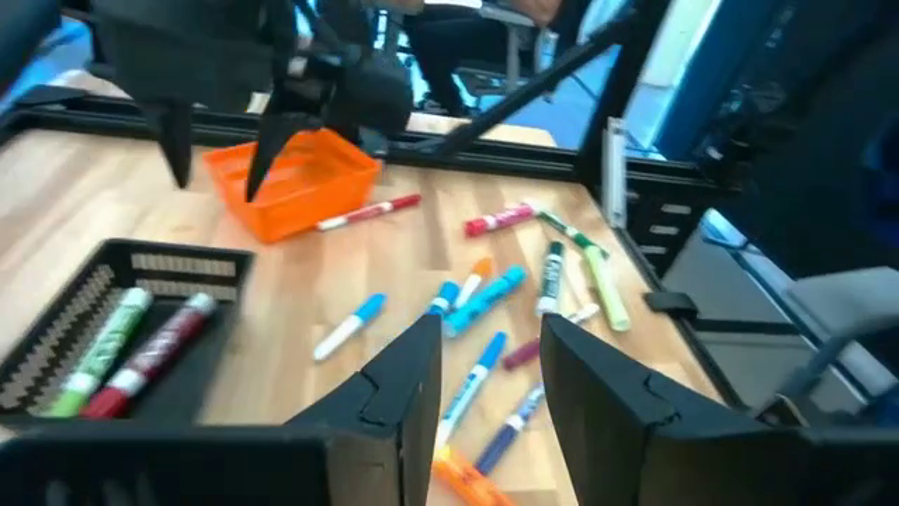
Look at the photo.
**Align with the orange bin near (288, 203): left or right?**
Left

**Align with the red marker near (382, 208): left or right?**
Left

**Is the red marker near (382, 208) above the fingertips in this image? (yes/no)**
Yes

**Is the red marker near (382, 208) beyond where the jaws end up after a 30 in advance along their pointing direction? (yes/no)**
No

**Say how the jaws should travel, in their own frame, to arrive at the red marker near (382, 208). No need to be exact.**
Left by 4 in, down by 3 in, forward by 16 in

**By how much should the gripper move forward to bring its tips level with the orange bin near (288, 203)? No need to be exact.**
13 in

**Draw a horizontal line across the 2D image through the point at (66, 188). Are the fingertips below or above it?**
Below

